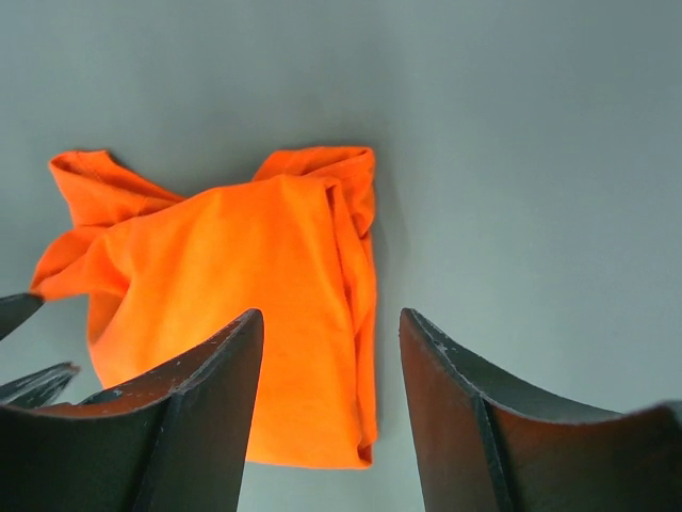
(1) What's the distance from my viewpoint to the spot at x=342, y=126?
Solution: 0.249 m
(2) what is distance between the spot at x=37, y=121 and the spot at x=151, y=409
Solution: 0.322 m
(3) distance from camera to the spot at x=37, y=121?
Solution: 0.296 m
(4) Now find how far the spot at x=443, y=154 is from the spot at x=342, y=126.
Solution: 0.062 m
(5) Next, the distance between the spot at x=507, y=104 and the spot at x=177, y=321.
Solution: 0.227 m
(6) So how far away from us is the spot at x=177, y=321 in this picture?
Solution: 0.251 m
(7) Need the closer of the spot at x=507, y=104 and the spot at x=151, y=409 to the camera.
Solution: The spot at x=151, y=409
